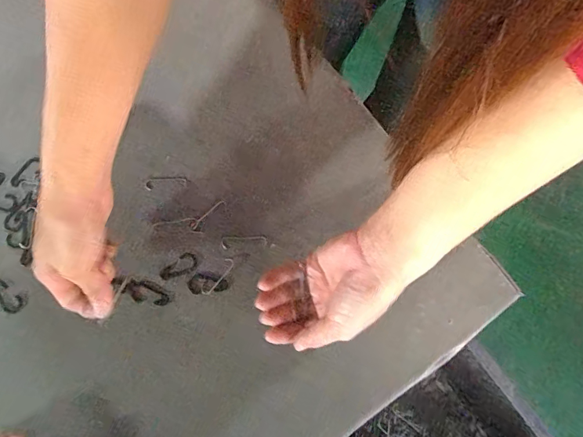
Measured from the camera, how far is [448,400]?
21.46 inches

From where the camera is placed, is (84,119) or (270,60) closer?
(84,119)

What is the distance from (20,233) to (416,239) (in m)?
0.359

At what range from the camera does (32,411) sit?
347 millimetres

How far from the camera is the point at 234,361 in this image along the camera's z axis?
37.6cm

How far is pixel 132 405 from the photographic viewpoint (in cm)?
35.8

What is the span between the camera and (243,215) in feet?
1.344

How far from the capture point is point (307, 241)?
1.329ft

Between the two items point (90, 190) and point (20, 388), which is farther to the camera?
point (20, 388)

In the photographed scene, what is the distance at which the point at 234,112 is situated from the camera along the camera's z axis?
0.437 metres

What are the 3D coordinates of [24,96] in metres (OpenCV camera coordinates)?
(-0.276, -0.127, 0.421)

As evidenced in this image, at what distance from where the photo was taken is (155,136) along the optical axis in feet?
1.369

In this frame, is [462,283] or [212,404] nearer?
[212,404]

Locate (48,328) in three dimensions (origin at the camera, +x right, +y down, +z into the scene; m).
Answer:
(-0.220, 0.100, 0.369)

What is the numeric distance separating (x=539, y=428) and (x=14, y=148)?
60.6 cm

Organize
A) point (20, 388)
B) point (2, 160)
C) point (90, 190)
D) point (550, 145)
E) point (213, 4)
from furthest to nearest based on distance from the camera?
point (213, 4) → point (2, 160) → point (20, 388) → point (90, 190) → point (550, 145)

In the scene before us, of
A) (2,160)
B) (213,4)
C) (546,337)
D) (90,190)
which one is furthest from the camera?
(546,337)

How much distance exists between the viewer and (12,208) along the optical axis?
1.292 feet

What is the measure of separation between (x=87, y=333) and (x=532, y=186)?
0.365m

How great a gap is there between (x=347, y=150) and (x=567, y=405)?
1.041m

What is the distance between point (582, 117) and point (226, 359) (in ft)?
1.017

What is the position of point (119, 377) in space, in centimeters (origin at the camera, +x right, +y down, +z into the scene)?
(-15.1, 13.9, 36.3)

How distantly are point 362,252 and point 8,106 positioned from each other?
38.6 centimetres
